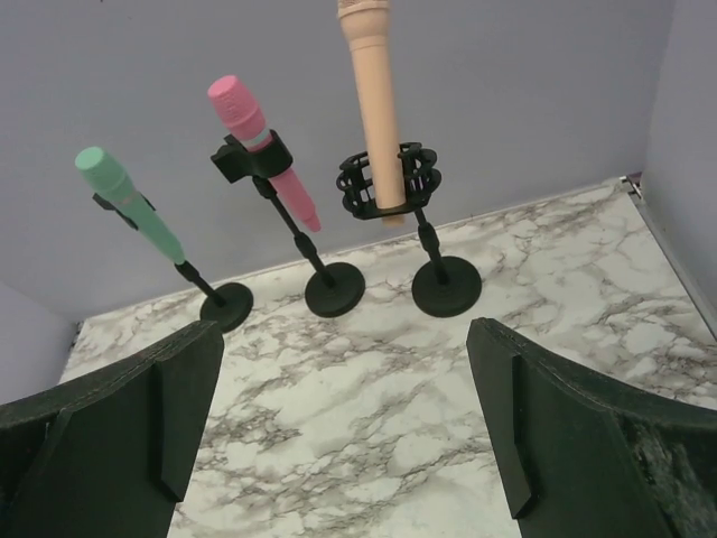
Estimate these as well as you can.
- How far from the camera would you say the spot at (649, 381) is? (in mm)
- 530mm.
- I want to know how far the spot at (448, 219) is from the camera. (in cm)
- 79.1cm.
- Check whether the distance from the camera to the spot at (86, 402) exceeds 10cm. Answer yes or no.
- No.
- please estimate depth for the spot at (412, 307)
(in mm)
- 707mm.
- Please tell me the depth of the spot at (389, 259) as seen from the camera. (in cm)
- 78.4cm.
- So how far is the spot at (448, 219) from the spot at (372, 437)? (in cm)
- 39.9cm.
